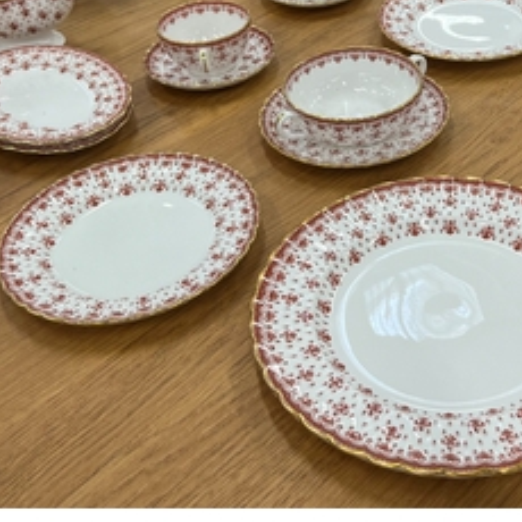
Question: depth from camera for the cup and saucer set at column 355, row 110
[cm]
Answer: 112.4

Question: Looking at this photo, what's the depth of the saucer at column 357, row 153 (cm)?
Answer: 107.6

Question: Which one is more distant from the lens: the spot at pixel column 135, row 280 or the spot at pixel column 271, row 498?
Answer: spot at pixel column 135, row 280

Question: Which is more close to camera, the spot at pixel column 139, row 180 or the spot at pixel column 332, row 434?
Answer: spot at pixel column 332, row 434

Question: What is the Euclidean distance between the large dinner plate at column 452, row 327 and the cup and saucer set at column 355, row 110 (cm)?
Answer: 26.2

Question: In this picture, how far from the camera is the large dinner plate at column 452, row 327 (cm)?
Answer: 93.5

